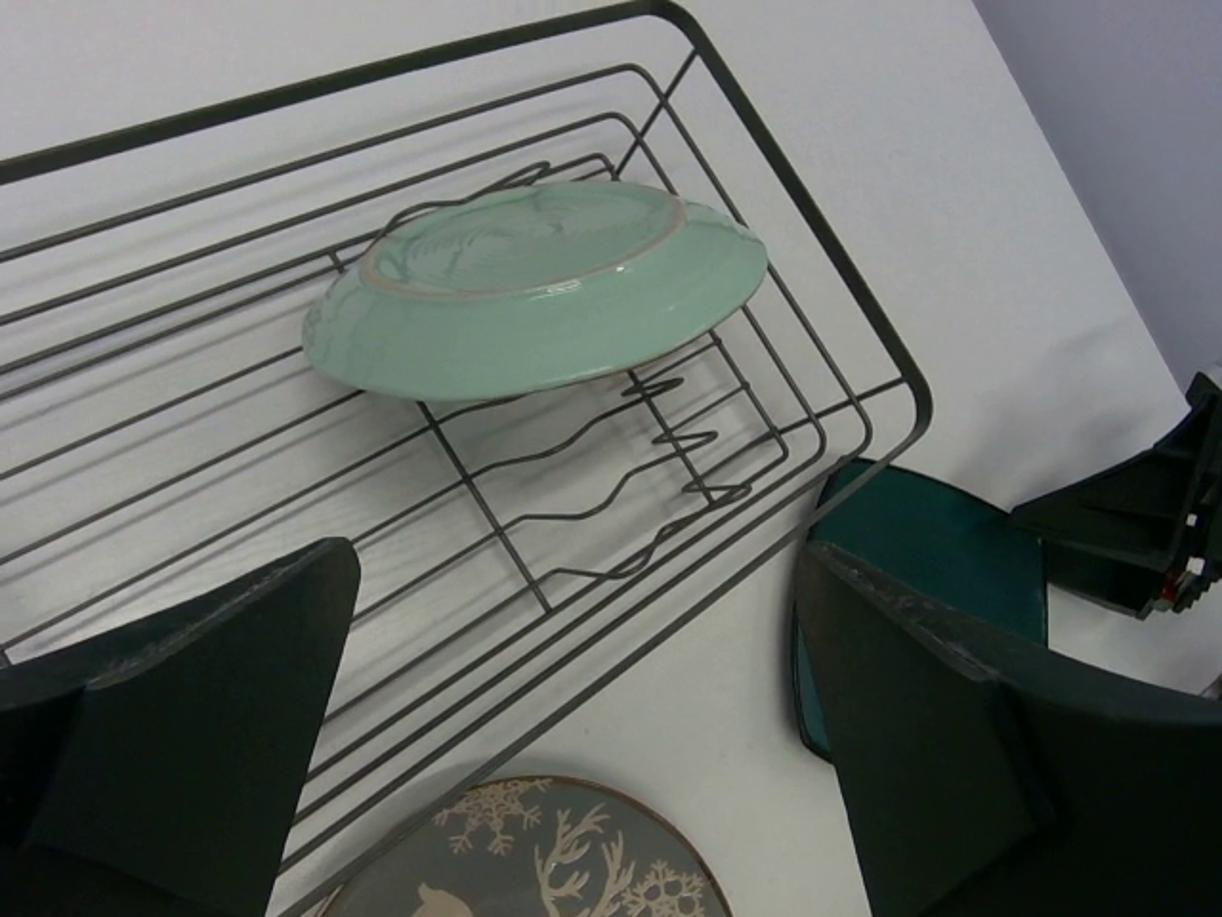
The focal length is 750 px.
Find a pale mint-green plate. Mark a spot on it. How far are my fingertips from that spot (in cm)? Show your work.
Where the fingertips would meet: pixel (576, 555), depth ≈ 14.9 cm
Pale mint-green plate: pixel (516, 291), depth ≈ 25.5 cm
Forward = object depth - fingertip depth = 25.5 - 14.9 = 10.6 cm
Right of the fingertips ≈ -2.4 cm
Down from the fingertips ≈ -7.8 cm
Straight-line distance = √(forward² + right² + down²) = √(10.6² + (-2.4)² + (-7.8)²) = 13.4 cm
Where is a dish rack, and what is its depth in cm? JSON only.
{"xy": [545, 533], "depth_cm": 38.5}
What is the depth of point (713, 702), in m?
0.395
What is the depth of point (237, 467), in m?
0.340
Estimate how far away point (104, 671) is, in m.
0.082
